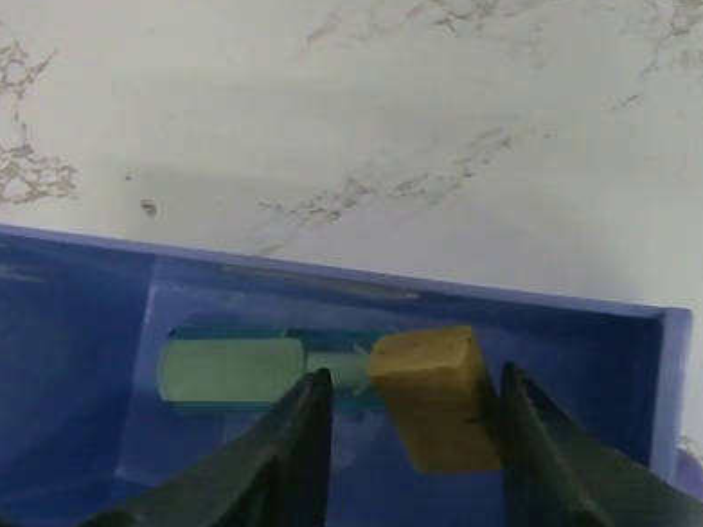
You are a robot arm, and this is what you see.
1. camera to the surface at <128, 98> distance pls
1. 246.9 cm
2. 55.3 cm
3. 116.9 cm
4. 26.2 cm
4
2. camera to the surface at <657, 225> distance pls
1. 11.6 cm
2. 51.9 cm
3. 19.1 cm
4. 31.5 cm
3
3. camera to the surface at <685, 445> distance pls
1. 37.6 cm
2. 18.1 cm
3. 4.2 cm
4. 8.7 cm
2
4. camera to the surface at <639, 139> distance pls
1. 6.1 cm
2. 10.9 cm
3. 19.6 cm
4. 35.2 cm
3
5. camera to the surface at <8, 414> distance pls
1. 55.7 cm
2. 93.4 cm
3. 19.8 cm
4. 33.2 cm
3
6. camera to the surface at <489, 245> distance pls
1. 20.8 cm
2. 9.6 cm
1
